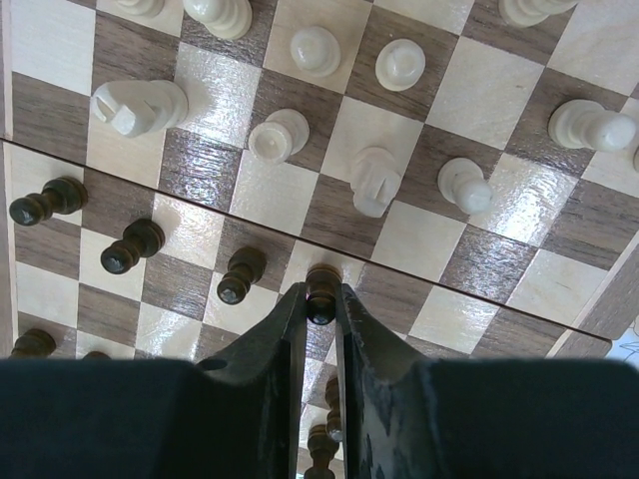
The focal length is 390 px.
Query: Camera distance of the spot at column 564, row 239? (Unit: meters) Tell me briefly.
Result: 0.153 meters or so.
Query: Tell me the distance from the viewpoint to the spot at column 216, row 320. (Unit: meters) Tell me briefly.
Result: It's roughly 0.185 meters from the lens.
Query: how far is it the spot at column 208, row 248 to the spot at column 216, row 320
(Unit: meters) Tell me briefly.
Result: Around 0.038 meters, point to point.
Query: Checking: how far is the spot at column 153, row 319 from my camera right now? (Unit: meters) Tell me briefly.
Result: About 0.189 meters.
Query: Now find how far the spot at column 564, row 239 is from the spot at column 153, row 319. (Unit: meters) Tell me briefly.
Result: Estimated: 0.185 meters.
